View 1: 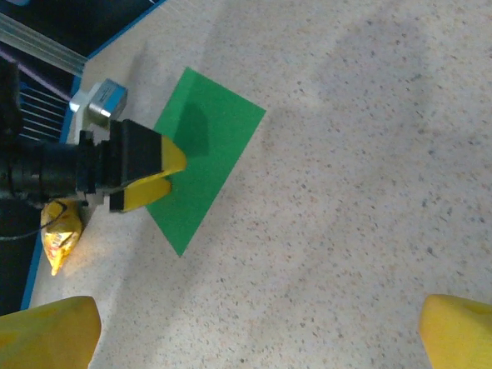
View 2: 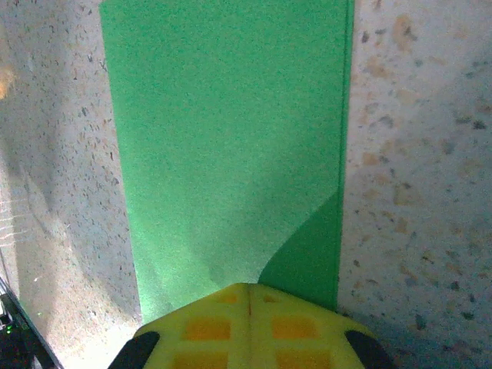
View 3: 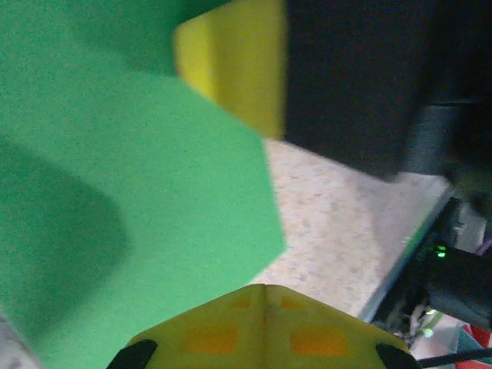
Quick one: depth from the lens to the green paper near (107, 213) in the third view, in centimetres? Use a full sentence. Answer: Relative to the camera, the green paper near (107, 213) in the third view sits at a depth of 9.7 centimetres.
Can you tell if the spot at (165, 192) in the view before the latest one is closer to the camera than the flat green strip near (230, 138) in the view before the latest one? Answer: nope
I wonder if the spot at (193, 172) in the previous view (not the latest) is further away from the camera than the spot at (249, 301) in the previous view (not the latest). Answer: yep
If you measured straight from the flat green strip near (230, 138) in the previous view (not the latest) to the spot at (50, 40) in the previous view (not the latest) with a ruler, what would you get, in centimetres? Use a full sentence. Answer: The segment joining the flat green strip near (230, 138) in the previous view (not the latest) and the spot at (50, 40) in the previous view (not the latest) has a length of 13.2 centimetres.
